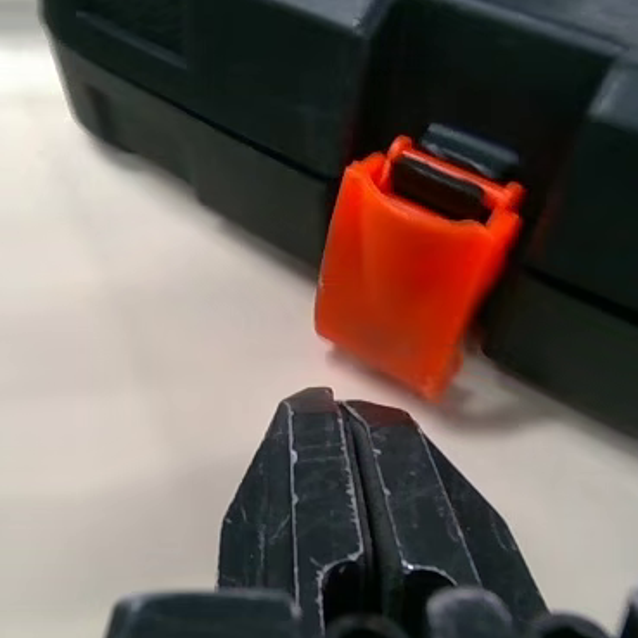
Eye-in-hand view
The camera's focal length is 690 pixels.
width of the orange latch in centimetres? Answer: 2.8
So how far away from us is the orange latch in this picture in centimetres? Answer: 10.4
